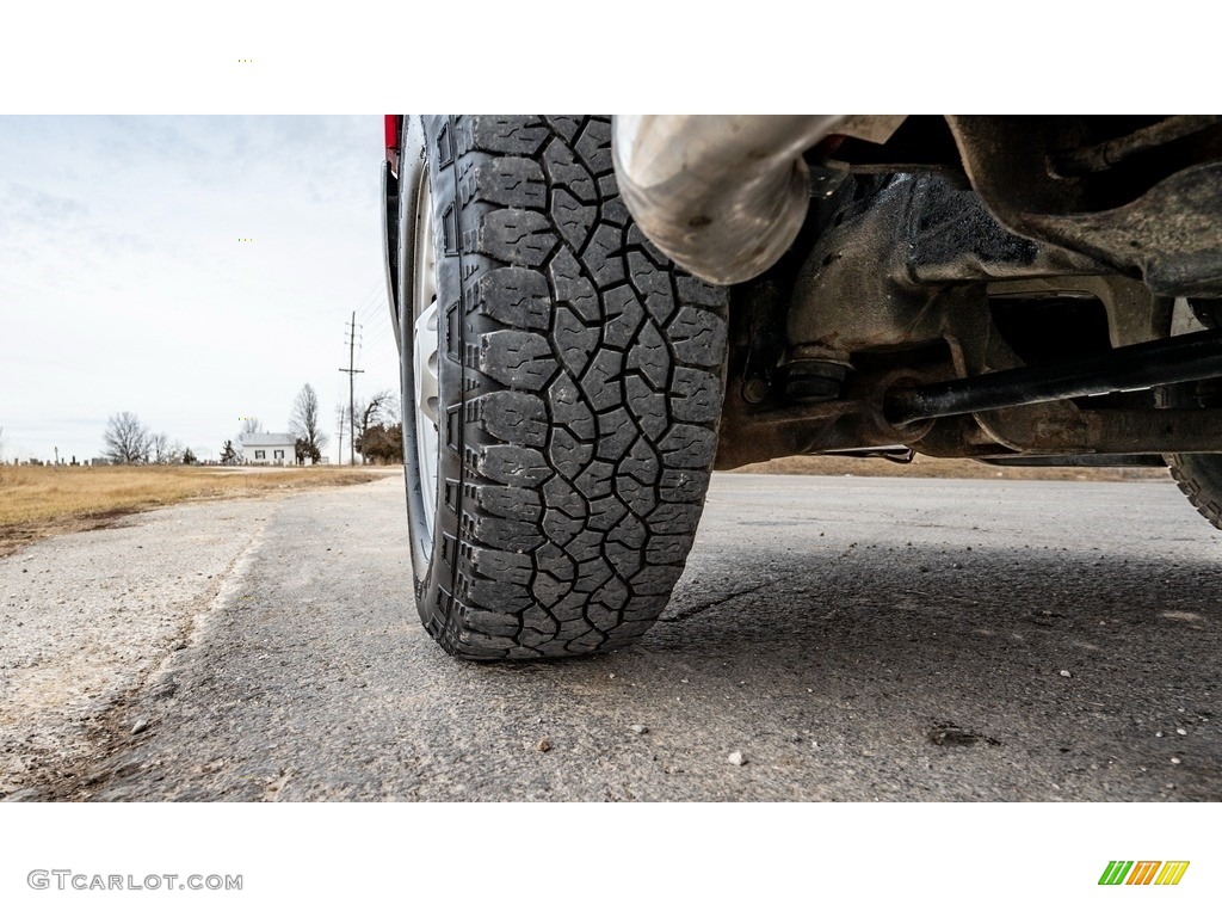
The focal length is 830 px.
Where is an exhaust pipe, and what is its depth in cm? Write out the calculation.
Position in the image: (717, 186)
Edges: (617, 179), (808, 189)
Size in the image = √((808 − 617)² + (189 − 179)²) = 191 px
Real size ≈ 9.6 cm
Distance = focal length × real size ÷ size in the image = 830 × 9.6 ÷ 191 = 41.7 cm
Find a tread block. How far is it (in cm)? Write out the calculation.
Position in the image: (516, 238)
Edges: (475, 233), (556, 241)
Size in the image = √((556 − 475)² + (241 − 233)²) = 81 px
Real size ≈ 6.7 cm
Distance = focal length × real size ÷ size in the image = 830 × 6.7 ÷ 81 = 68.7 cm
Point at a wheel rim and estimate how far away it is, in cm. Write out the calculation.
Position in the image: (423, 359)
Edges: (423, 184), (426, 554)
Size in the image = √((426 − 423)² + (554 − 184)²) = 370 px
Real size ≈ 43.0 cm
Distance = focal length × real size ÷ size in the image = 830 × 43.0 ÷ 370 = 96.5 cm
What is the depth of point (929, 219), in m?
0.73
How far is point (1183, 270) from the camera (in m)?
0.48
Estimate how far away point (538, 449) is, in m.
0.72
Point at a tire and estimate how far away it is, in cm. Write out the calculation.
Position in the image: (547, 391)
Edges: (520, 118), (572, 654)
Size in the image = √((572 − 520)² + (654 − 118)²) = 539 px
Real size ≈ 46.6 cm
Distance = focal length × real size ÷ size in the image = 830 × 46.6 ÷ 539 = 71.8 cm
